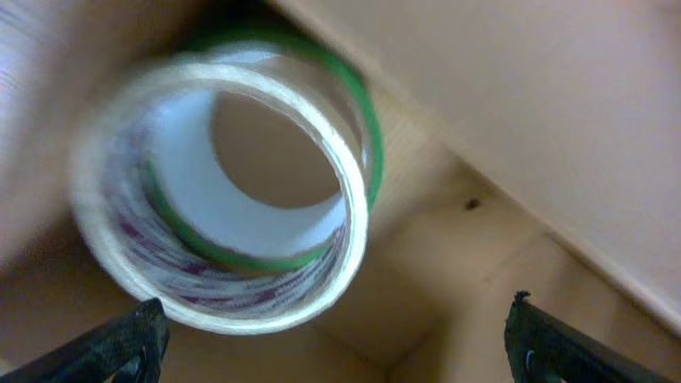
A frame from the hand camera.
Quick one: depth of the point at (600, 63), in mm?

The camera sees the point at (600, 63) at a depth of 110 mm.

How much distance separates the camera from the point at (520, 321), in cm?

The camera sees the point at (520, 321) at a depth of 8.7 cm.

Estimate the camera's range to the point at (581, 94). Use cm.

The point at (581, 94) is at a depth of 10.0 cm.

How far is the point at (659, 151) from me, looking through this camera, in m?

The camera is separated from the point at (659, 151) by 0.107 m.

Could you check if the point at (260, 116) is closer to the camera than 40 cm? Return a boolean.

True

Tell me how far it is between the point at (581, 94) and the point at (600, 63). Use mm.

The segment joining the point at (581, 94) and the point at (600, 63) has a length of 20 mm.

